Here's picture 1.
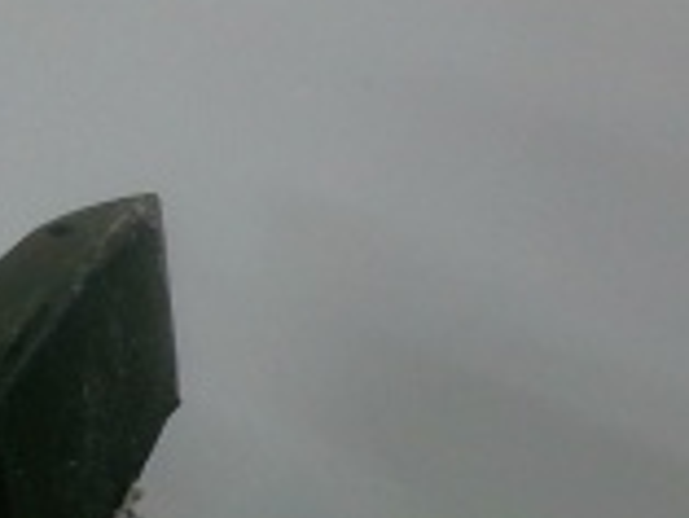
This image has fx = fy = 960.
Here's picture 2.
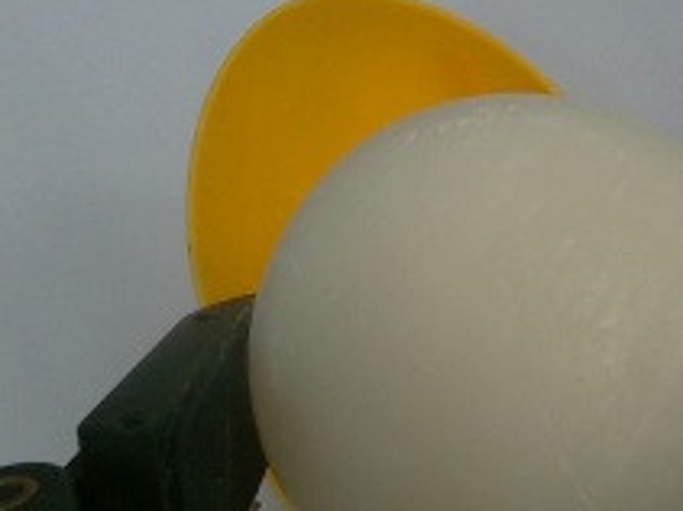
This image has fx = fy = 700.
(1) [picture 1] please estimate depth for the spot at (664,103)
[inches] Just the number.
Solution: 5.3
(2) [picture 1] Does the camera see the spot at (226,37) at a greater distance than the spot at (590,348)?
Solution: yes
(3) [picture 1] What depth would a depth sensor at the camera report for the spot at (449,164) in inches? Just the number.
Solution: 5.5
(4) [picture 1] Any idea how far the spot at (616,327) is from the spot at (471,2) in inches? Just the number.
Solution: 2.4
